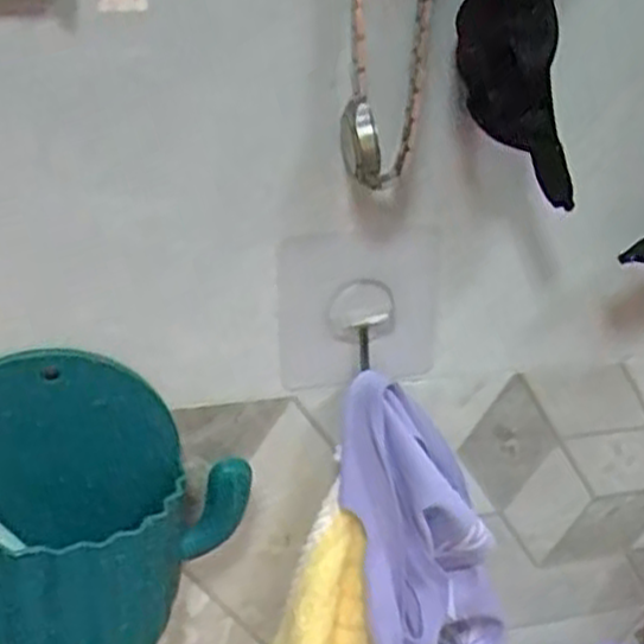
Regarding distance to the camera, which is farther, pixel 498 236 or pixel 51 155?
pixel 498 236

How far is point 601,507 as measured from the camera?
442 millimetres

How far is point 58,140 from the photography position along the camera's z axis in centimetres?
30.9

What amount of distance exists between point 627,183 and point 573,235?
1.12 inches

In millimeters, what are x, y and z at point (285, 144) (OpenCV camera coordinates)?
(-12, -62, 331)

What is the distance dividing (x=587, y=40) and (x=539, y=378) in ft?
0.472

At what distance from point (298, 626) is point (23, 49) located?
232 mm

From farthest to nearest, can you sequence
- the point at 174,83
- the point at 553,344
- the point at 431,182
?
the point at 553,344, the point at 431,182, the point at 174,83

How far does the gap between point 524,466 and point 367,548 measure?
0.296 feet

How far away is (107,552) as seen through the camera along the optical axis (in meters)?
0.322

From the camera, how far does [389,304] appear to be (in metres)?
0.363

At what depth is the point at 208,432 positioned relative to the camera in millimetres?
369

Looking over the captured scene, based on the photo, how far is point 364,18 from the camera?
0.306 meters

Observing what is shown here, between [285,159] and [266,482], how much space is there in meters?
0.134

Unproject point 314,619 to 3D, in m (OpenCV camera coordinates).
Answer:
(-0.003, 0.120, 0.367)

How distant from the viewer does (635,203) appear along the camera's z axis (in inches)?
14.36

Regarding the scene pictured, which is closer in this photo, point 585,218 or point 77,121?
point 77,121

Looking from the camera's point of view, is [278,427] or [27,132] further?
[278,427]

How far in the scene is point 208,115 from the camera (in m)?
0.314

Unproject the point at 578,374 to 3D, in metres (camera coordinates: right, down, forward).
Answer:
(0.113, 0.023, 0.401)

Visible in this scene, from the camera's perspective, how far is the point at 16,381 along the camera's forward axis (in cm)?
33.6

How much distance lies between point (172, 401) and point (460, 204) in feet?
0.436

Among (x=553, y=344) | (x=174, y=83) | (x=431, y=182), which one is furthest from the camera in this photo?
(x=553, y=344)
